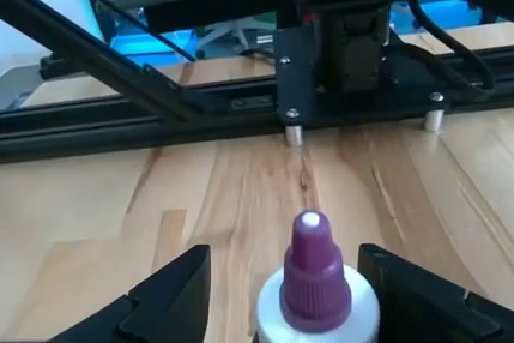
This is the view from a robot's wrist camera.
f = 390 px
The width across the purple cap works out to 12 mm.
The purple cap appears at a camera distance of 82 mm.
